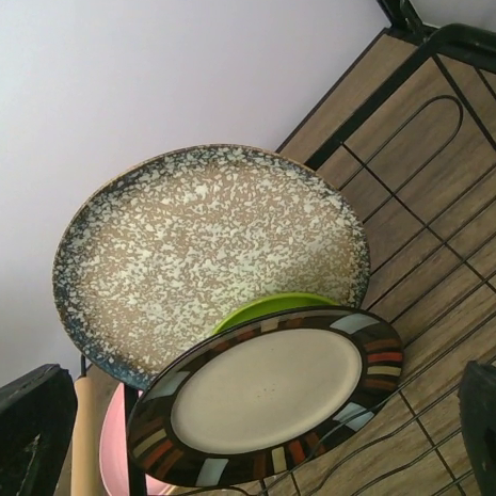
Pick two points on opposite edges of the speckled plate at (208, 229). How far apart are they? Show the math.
Real span ≈ 25.3 cm
Edge pixels: (58, 307), (343, 198)
Span in pixels = sqrt((343 - 58)^2 + (307 - 198)^2) = 305 px
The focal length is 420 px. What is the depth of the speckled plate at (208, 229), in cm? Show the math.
Distance = focal length * real span / span in pixels = 420 * 25.3 / 305 = 34.8 cm
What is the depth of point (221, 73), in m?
0.60
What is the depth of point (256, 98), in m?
0.64
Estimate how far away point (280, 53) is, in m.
0.62
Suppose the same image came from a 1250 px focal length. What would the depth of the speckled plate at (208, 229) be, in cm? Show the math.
Distance = focal length * real span / span in pixels = 1250 * 25.3 / 305 = 103.7 cm
